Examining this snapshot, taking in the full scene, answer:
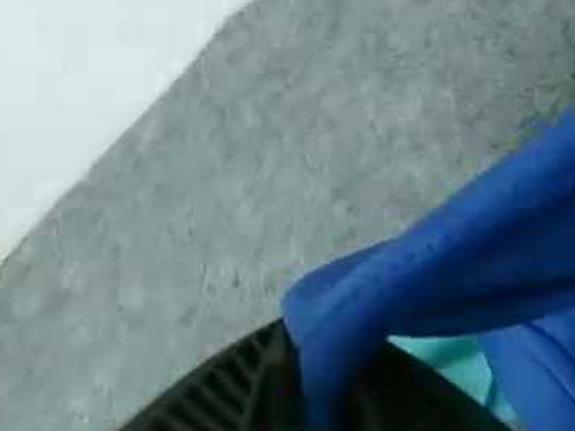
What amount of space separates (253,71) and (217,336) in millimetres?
138

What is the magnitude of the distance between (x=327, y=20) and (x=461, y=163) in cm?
11.1

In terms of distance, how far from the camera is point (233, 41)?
413 millimetres

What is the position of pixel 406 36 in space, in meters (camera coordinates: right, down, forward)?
(0.054, -0.082, 0.343)

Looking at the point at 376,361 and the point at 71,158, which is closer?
the point at 376,361

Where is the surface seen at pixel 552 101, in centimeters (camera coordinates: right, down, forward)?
(10.5, -4.5, 29.1)

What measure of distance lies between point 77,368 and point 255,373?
1.122 feet

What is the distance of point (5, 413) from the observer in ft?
1.530

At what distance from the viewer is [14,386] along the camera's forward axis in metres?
0.468

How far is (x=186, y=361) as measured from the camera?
0.384 m

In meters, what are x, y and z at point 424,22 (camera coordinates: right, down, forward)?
(0.062, -0.087, 0.337)

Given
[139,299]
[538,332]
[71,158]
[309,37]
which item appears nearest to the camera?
[538,332]

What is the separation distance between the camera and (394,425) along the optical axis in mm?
104

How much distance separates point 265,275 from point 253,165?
0.192 feet

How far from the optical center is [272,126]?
0.382m

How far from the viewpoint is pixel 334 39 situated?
369 mm

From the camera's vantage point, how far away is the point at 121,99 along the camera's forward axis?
1.433 ft

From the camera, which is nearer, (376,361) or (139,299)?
(376,361)

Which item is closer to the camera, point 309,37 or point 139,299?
point 309,37

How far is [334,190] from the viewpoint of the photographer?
349 millimetres

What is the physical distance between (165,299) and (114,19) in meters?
0.146

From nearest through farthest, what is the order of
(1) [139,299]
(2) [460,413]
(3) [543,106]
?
(2) [460,413] → (3) [543,106] → (1) [139,299]

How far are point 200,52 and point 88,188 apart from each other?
0.360 feet
